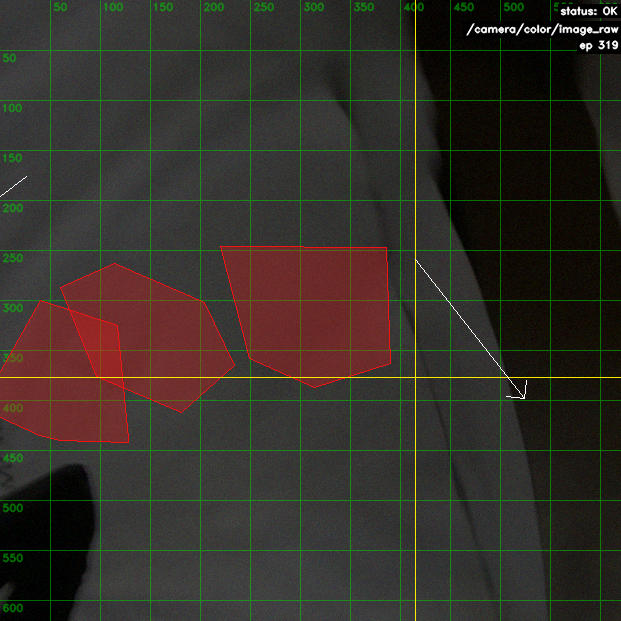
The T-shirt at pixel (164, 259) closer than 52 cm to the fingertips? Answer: Yes.
